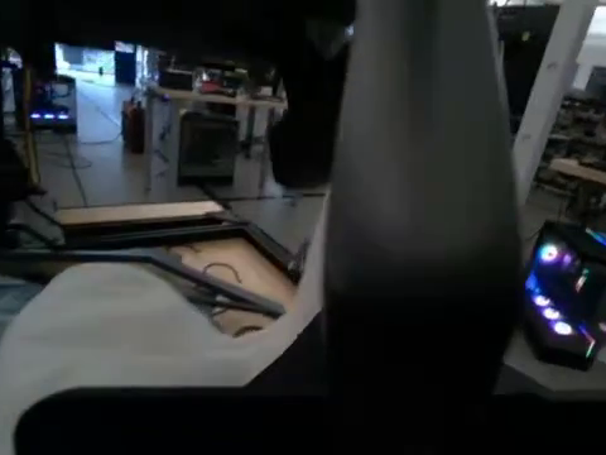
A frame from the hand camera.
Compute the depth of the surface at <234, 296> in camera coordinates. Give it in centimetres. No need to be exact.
49 centimetres
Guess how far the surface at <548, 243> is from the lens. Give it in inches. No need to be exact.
85 inches
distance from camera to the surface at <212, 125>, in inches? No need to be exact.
128 inches
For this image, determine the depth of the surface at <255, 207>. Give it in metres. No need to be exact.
3.12 metres
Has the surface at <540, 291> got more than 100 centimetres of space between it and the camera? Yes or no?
yes
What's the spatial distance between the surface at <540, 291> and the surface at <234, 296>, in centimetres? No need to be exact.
221 centimetres
